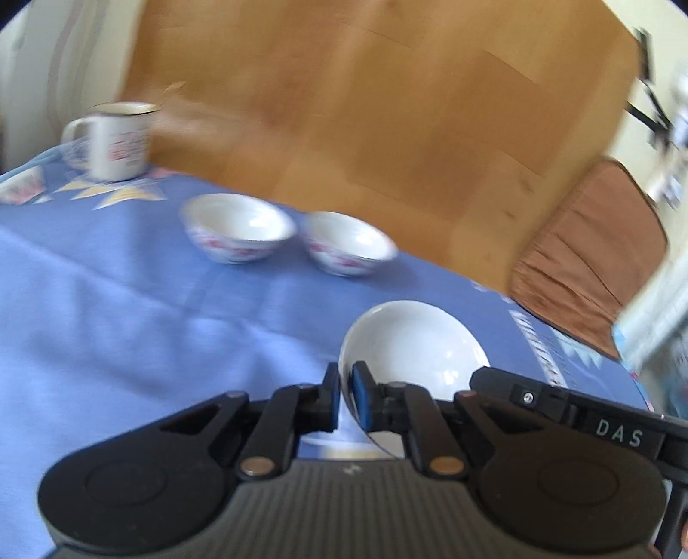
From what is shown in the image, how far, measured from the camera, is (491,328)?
36.3 centimetres

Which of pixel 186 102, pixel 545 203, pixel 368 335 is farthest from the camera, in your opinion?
pixel 545 203

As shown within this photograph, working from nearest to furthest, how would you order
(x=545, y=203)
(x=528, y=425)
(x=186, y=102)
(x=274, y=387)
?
(x=528, y=425) → (x=274, y=387) → (x=186, y=102) → (x=545, y=203)

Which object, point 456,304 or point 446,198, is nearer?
point 456,304

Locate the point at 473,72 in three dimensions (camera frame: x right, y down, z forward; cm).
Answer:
(16.4, -30.0, 33.2)

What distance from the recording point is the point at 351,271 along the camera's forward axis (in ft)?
0.985

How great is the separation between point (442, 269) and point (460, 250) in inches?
2.94

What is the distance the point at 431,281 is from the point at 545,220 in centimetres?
25.8

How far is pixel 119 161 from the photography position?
276mm

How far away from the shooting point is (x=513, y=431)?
0.250 ft

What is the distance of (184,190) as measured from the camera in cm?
32.7

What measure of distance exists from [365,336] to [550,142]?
1.465 ft

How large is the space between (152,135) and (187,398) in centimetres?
40.8

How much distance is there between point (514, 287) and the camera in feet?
1.623

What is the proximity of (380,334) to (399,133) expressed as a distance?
34.3 cm

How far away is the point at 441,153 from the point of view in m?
0.413

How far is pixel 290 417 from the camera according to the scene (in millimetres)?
81

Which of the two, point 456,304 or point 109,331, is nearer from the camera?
point 109,331

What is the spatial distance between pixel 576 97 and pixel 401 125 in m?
0.287

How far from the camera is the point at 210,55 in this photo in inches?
12.75

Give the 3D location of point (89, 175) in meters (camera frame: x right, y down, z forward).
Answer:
(-0.319, -0.144, 0.269)

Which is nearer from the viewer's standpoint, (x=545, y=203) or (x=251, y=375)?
(x=251, y=375)

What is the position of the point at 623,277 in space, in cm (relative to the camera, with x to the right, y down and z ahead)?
(56.6, -3.6, 48.9)
